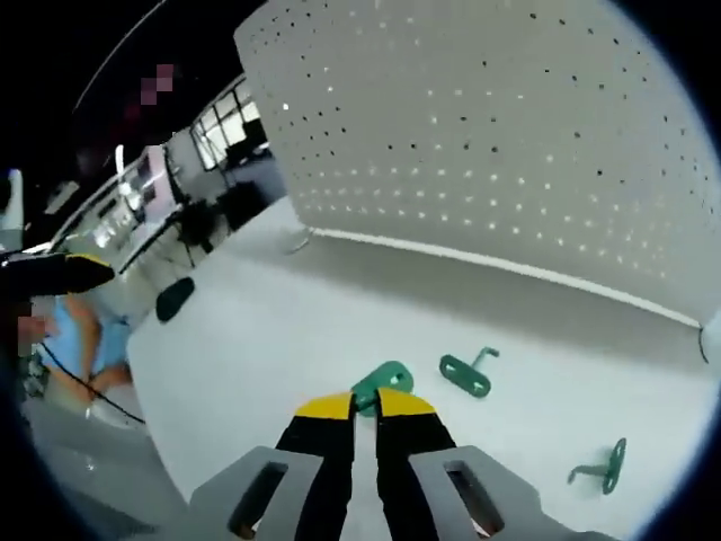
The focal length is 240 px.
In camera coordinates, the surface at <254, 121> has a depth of 212.9 cm.
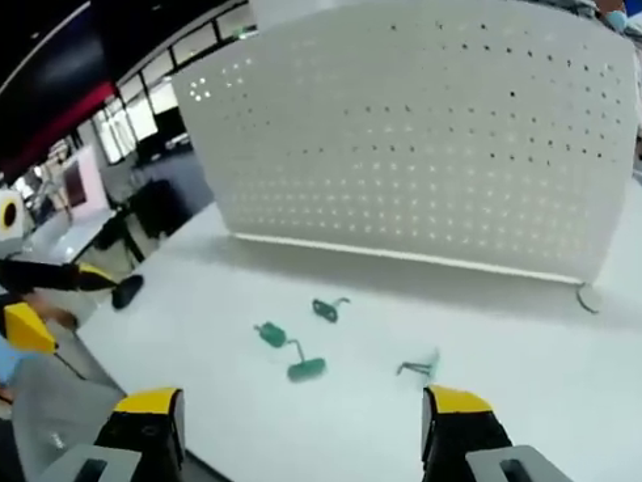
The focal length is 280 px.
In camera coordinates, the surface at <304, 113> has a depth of 35.6 cm.
